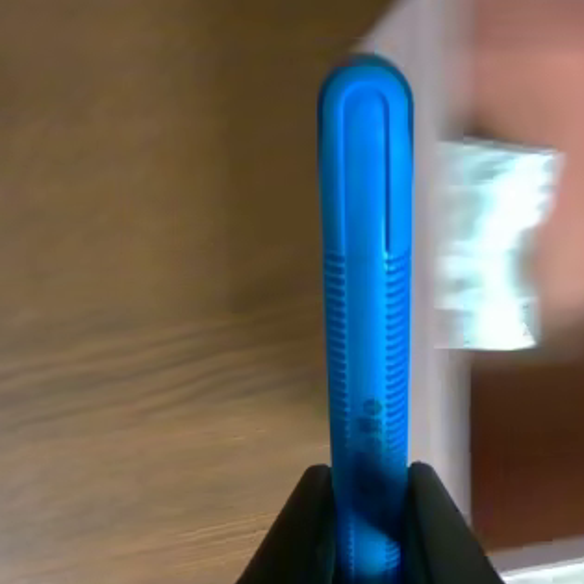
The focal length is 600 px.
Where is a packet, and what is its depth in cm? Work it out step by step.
Position in the image: (495, 243)
Endpoints: (487, 349), (498, 142)
Size in pixels = sqrt((498 - 487)^2 + (349 - 142)^2) = 207 px
Actual size: about 8.4 cm
Depth = focal length * actual size / size in pixels = 600 * 8.4 / 207 = 24.3 cm
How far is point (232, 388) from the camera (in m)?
0.256
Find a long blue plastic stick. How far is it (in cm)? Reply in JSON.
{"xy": [366, 282], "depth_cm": 7.0}
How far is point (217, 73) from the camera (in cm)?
24.1
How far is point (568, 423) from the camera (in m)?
0.298
